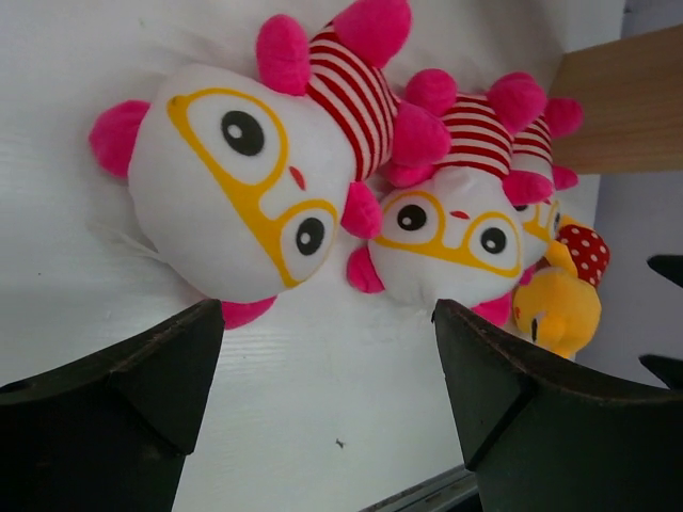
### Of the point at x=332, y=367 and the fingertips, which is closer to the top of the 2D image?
The fingertips.

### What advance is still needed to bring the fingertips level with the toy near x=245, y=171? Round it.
7 cm.

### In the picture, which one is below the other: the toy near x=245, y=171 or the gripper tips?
The gripper tips.

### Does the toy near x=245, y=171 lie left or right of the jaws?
Left.

